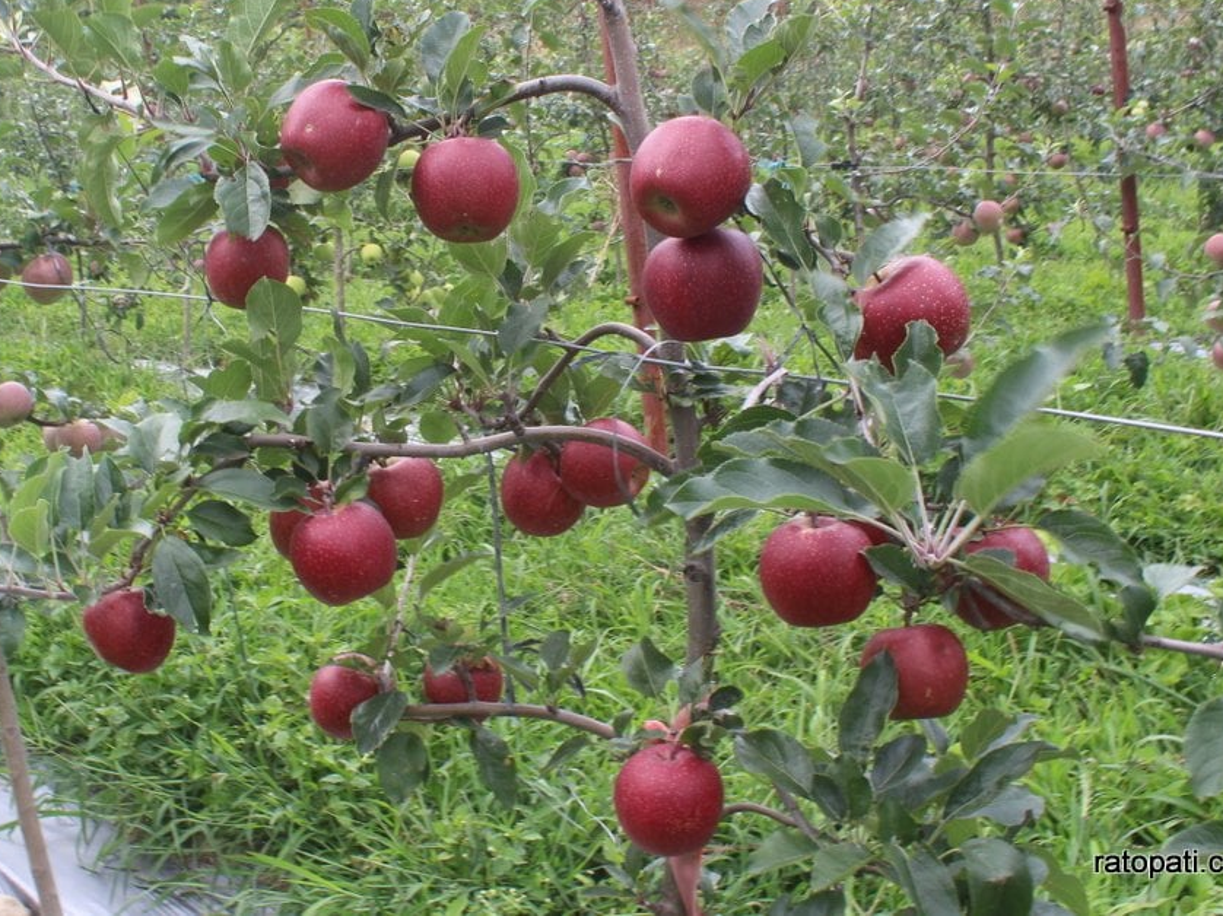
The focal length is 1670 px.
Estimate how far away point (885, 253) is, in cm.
105.2
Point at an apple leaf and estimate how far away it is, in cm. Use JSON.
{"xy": [1038, 597], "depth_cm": 86.7}
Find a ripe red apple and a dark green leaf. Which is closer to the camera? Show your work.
Ripe red apple: at (689, 177), depth ≈ 100.7 cm
Dark green leaf: at (1028, 385), depth ≈ 91.0 cm
Depths: 91.0 < 100.7
Closer to the camera: dark green leaf
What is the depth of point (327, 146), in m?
1.072
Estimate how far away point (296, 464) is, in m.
1.179
